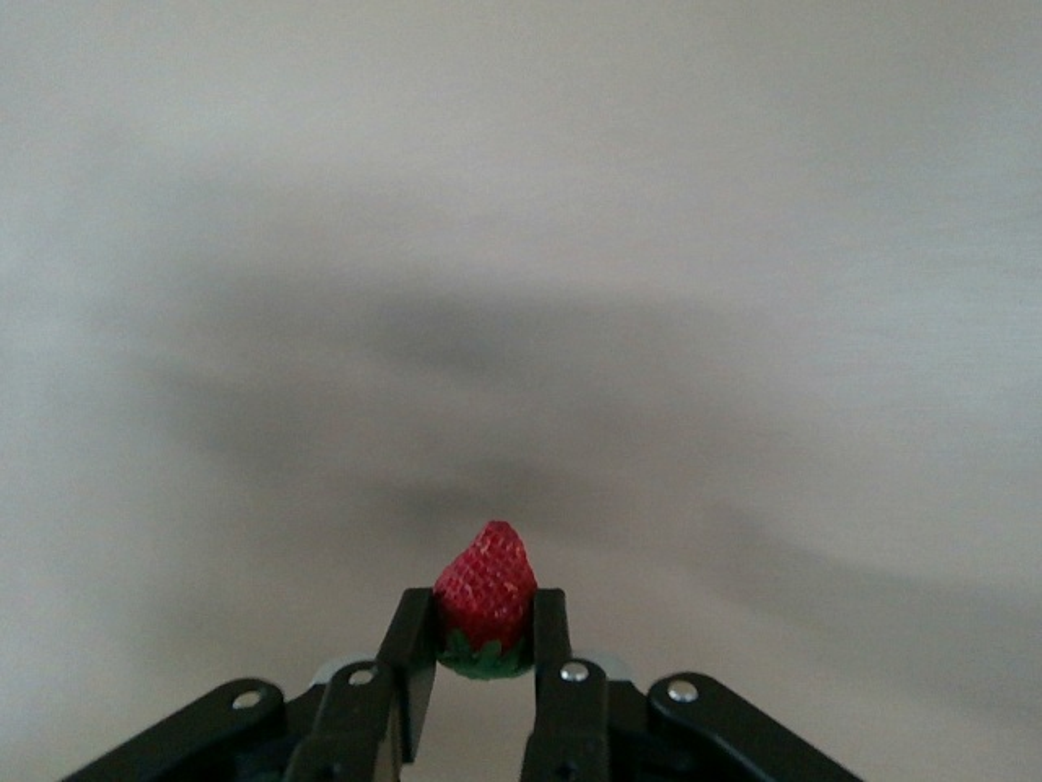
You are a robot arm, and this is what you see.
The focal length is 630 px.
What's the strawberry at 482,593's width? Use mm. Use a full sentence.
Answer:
The true width of the strawberry at 482,593 is 24 millimeters.
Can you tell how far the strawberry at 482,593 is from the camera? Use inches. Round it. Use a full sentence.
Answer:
Along the camera's viewing axis, the strawberry at 482,593 is 6 inches out.
